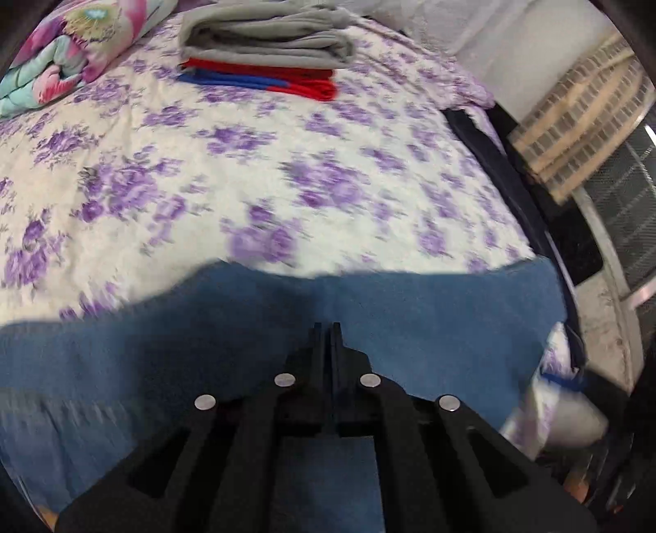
Of pixel (391,198) and the blue fabric pants at pixel (430,323), the one in front from the camera's view is the blue fabric pants at pixel (430,323).
The z-distance from the camera to pixel (275,69) is 0.23 m.
The blue fabric pants at pixel (430,323) lies at a distance from pixel (113,245) of about 0.20 m.
The vector from pixel (275,69) to pixel (442,183) has a length of 0.27 m.
